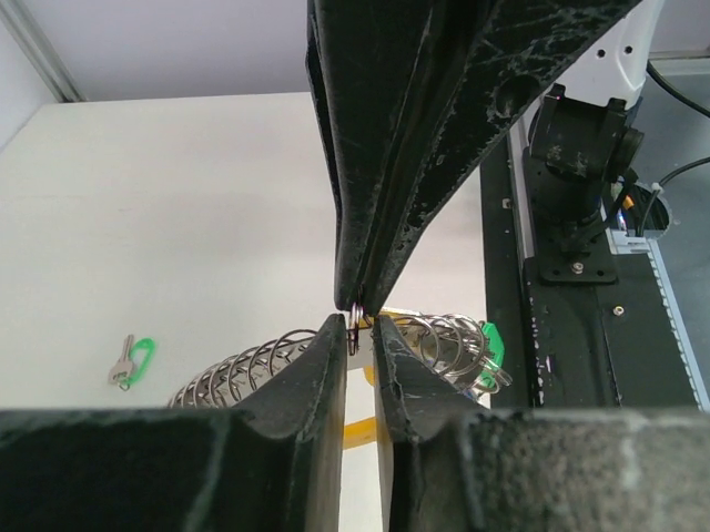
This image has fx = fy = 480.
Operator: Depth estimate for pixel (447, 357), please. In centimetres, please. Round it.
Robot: Somewhere near 17cm.
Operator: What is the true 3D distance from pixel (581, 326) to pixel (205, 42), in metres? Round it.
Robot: They're about 0.66m apart.
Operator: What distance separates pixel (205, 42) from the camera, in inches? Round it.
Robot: Looks like 29in.
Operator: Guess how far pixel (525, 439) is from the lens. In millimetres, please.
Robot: The camera is 32mm from pixel (525, 439).
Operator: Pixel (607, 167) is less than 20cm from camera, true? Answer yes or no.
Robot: no
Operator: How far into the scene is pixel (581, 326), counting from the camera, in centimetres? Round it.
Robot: About 42cm from the camera.
